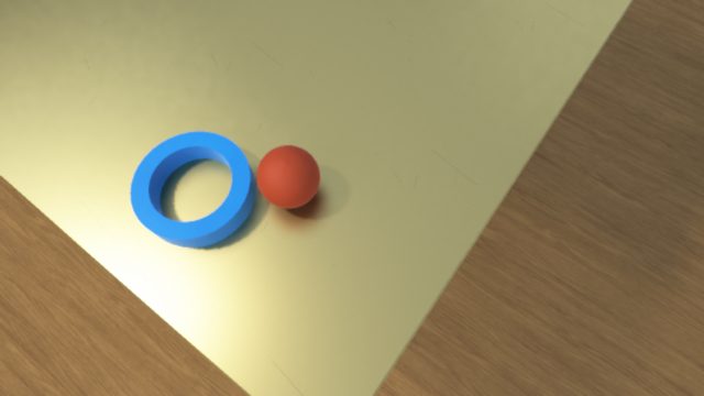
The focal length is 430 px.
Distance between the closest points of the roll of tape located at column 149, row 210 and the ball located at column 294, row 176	0.008 metres
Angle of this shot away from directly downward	23°
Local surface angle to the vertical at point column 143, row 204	89°
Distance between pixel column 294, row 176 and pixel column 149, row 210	0.137 metres
